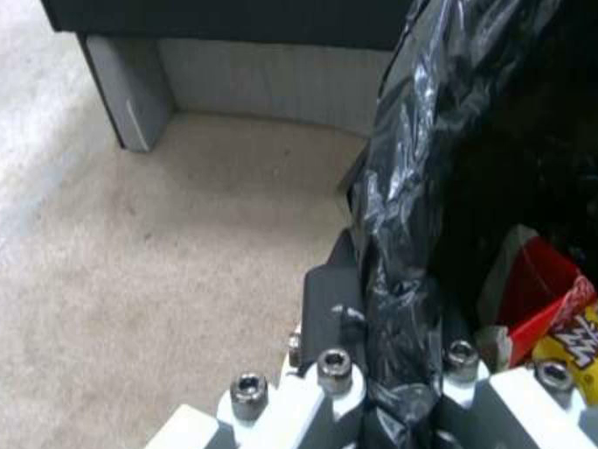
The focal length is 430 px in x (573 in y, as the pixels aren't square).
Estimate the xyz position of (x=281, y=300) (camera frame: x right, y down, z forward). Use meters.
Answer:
(-0.026, 0.081, 0.607)

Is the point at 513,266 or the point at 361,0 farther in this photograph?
the point at 361,0

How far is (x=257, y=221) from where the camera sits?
70.6 cm

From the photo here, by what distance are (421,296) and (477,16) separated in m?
0.05

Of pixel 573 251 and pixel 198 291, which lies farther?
pixel 198 291

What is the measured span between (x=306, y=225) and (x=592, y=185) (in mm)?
499

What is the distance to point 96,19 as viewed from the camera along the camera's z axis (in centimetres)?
68.1

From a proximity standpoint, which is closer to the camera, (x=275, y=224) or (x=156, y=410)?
(x=156, y=410)

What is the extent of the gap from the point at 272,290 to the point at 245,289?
0.133ft

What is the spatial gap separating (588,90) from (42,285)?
74.6cm

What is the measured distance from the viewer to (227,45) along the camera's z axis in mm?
803

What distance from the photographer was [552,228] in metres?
0.22

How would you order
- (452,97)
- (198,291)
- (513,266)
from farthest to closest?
(198,291), (513,266), (452,97)

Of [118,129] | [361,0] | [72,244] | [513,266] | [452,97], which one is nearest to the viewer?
[452,97]

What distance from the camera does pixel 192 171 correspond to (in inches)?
31.55

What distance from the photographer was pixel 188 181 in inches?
31.07

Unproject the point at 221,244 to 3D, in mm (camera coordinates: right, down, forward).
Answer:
(-124, 25, 687)

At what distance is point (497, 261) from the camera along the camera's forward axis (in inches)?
8.54

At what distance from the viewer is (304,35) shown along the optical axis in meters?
0.58

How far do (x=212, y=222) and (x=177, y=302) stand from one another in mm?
129

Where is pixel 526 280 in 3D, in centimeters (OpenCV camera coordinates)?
(11.4, 2.1, 21.1)

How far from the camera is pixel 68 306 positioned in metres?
0.65

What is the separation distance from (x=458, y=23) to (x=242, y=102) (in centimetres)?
79.4
